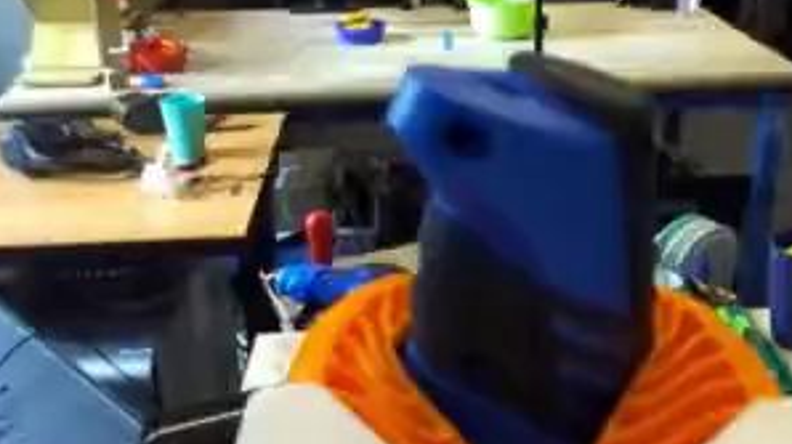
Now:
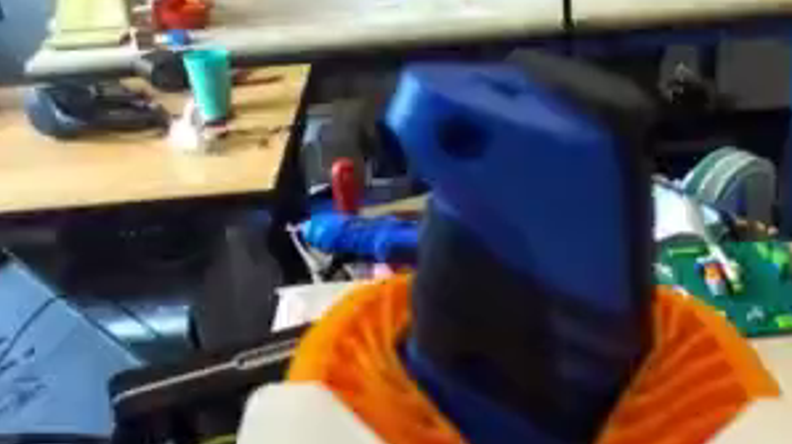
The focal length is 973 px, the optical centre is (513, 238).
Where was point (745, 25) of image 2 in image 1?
[708, 94]
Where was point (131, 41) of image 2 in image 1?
[105, 81]
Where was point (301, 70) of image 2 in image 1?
[275, 119]
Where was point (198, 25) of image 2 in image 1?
[173, 69]
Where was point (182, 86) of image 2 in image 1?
[156, 129]
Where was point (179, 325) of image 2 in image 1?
[144, 371]
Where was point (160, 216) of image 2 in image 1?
[129, 258]
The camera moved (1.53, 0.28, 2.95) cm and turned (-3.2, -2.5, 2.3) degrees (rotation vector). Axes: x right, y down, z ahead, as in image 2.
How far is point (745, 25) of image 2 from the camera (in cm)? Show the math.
Same point in image 1: (708, 94)
Lens distortion: small
Without the rotation = (708, 94) rotated by (3.2, 2.5, -2.3) degrees = (748, 27)
Shift in x = 748 - 745 = 3 px, too small to triangulate
Estimated depth: about 219.1 cm
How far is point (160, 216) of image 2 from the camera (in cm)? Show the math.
Same point in image 1: (129, 258)
Lens distortion: small
Without the rotation = (129, 258) rotated by (3.2, 2.5, -2.3) degrees = (177, 218)
Shift in x = 177 - 160 = 17 px
Pixels from centre = 177 - 513 = -336 px
Depth = (focal length * move right - pixels from centre * move ahead) / shift = (973 * 1.53 - (-336) * 2.95) / 17 = (1488.69 - (-991.2)) / 17 = 2479.89 / 17 = 145.9 cm
